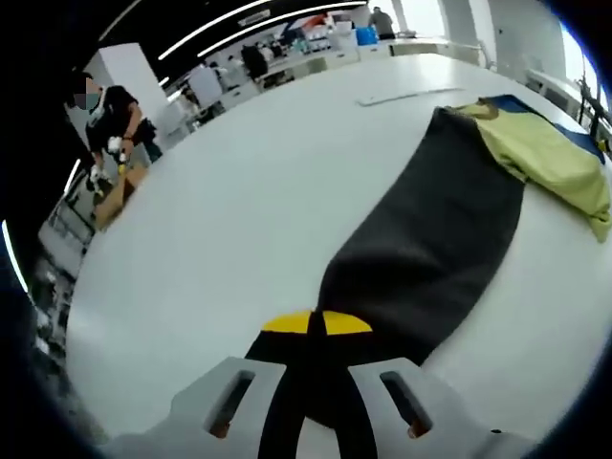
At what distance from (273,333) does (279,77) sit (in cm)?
495.0

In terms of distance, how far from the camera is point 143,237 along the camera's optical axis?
33.7cm

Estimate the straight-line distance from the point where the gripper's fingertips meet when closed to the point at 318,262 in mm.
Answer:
52

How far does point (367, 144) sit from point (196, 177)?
1.195 ft

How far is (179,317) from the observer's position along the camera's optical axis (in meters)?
0.19

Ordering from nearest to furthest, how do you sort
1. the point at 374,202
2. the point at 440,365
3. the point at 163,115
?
the point at 440,365 < the point at 374,202 < the point at 163,115

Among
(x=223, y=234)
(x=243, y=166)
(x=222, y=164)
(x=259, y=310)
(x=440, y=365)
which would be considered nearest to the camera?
(x=440, y=365)

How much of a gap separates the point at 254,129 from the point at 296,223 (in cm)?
35.1

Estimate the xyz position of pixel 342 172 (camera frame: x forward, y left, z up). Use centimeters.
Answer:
(23.3, -3.3, 6.4)

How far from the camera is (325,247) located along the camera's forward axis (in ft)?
0.59

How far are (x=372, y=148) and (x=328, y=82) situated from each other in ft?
1.55

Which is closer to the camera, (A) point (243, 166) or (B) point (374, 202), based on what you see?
(B) point (374, 202)

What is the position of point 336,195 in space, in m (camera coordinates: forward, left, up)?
(0.213, -0.023, 0.033)

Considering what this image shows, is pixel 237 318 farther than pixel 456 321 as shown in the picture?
Yes

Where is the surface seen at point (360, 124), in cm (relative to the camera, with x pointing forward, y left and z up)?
(29.5, -7.4, 16.5)

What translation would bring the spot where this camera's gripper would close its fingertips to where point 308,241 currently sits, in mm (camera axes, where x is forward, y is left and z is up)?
(65, 3, 37)

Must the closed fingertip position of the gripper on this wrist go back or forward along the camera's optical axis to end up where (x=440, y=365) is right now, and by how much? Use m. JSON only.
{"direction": "back", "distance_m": 0.028}

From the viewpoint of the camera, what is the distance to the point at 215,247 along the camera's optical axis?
9.04 inches

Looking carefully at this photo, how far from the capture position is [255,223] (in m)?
0.23

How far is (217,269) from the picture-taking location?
20.7 cm

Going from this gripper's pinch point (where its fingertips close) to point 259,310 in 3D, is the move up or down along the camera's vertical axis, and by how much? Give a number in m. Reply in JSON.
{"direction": "down", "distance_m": 0.023}

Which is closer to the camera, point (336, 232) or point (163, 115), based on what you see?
point (336, 232)

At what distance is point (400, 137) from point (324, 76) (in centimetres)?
61.8

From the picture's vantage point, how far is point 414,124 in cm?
25.4

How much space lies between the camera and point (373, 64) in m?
0.61

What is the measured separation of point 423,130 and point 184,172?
550mm

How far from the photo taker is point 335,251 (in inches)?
6.81
